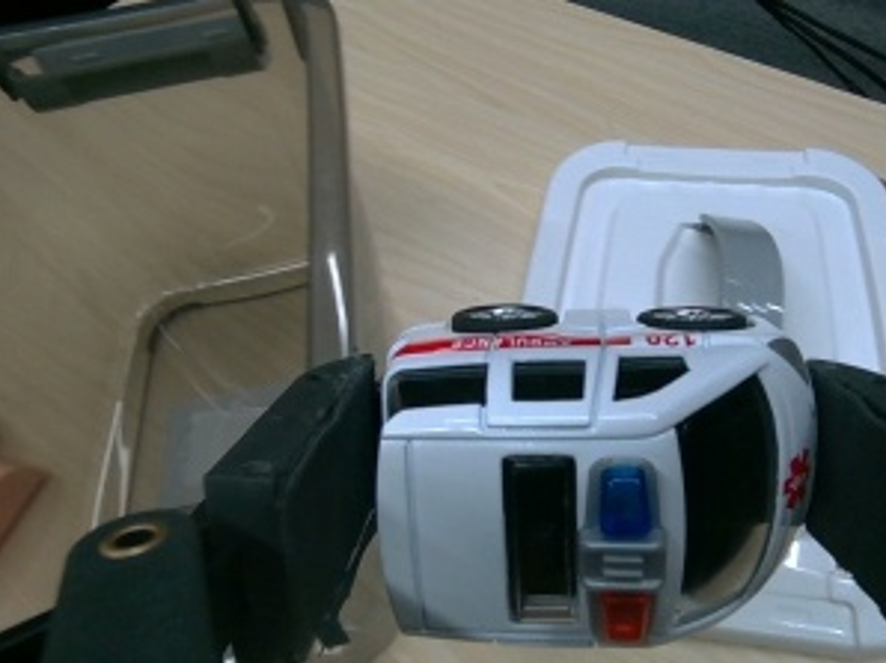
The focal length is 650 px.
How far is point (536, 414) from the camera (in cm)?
7.6
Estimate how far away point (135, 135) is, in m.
0.403
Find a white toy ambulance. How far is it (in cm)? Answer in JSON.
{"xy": [599, 435], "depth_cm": 7.4}
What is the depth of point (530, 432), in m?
0.075
